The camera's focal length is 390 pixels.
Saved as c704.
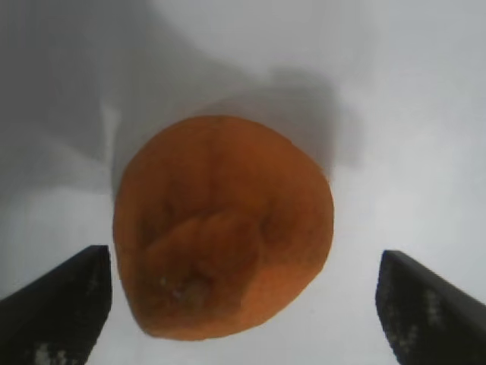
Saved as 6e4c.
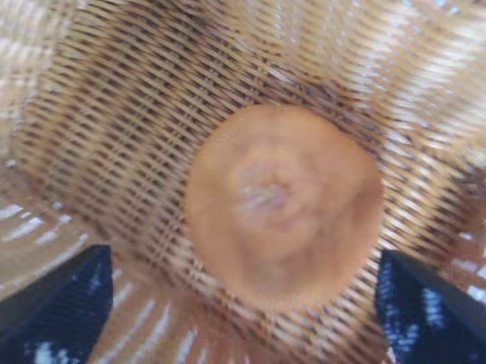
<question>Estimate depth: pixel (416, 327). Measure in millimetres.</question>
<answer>99</answer>
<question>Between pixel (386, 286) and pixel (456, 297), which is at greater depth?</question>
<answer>pixel (386, 286)</answer>
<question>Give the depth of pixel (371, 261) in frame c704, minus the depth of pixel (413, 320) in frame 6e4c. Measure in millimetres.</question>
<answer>78</answer>
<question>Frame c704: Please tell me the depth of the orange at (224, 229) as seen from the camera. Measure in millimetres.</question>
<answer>112</answer>
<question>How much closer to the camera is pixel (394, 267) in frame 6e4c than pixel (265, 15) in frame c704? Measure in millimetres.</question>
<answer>29</answer>
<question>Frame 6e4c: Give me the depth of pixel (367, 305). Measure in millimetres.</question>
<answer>191</answer>
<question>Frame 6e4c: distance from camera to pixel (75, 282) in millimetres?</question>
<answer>96</answer>
